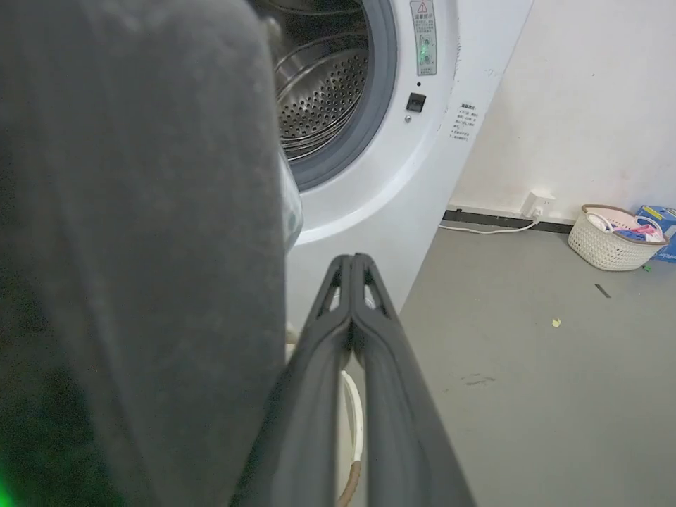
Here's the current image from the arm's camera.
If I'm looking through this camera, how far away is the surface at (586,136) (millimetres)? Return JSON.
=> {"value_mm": 1047}
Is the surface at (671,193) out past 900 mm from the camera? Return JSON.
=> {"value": true}
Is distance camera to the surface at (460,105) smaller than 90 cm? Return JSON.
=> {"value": true}
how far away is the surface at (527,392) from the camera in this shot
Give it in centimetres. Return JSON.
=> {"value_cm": 69.4}
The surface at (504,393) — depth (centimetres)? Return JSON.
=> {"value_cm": 68.2}
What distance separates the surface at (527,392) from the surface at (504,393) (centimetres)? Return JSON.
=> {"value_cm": 5.8}
